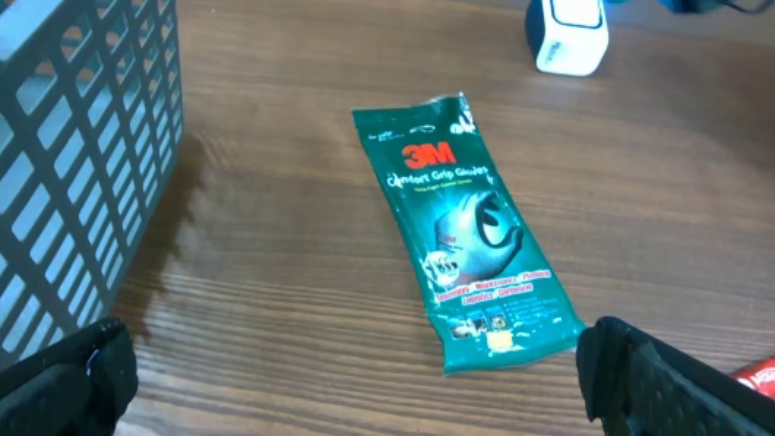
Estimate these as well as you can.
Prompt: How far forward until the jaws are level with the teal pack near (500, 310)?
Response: Close to 23.2 cm.

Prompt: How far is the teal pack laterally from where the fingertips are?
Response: About 11.3 cm right.

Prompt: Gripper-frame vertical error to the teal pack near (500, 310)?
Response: You'd move 20.3 cm down.

